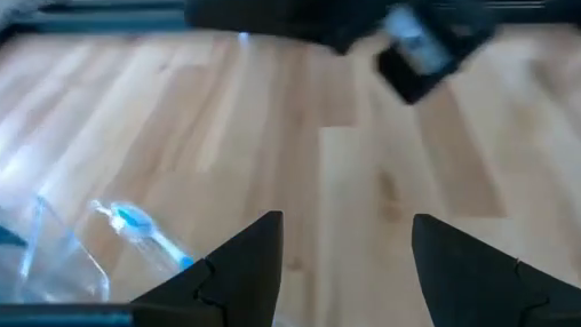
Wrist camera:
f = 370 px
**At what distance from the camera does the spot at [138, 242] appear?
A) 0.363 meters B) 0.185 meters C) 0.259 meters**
C) 0.259 meters

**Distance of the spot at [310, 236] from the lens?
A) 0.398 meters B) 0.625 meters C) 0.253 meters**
C) 0.253 meters

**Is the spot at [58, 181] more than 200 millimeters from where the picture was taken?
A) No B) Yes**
B) Yes

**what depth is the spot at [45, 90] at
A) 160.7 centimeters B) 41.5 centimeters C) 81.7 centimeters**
B) 41.5 centimeters

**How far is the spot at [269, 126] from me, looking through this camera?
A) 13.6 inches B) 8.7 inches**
A) 13.6 inches

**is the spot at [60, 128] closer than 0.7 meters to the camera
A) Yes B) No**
A) Yes

